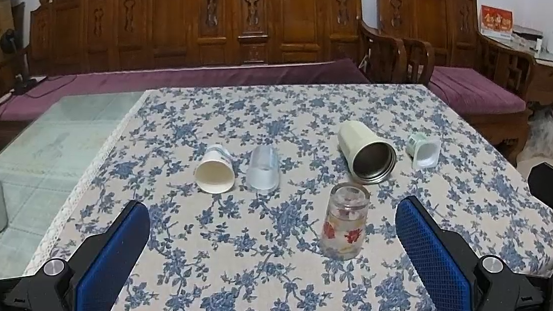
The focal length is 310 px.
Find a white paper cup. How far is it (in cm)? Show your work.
Pixel: (215, 167)
Endpoints: (194, 173), (233, 166)
Size in the image = √((233 − 194)² + (173 − 166)²) = 40 px
Physical size ≈ 7.1 cm
Depth = focal length × physical size ÷ size in the image = 310 × 7.1 ÷ 40 = 55.0 cm
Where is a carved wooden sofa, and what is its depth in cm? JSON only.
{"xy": [199, 25], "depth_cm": 158.9}
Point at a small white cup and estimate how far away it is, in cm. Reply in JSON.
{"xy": [424, 149], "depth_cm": 58.7}
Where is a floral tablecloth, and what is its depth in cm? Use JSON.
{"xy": [254, 255], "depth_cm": 41.6}
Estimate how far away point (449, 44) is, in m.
1.612
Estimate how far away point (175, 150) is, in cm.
66.9
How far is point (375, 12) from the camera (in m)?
1.648
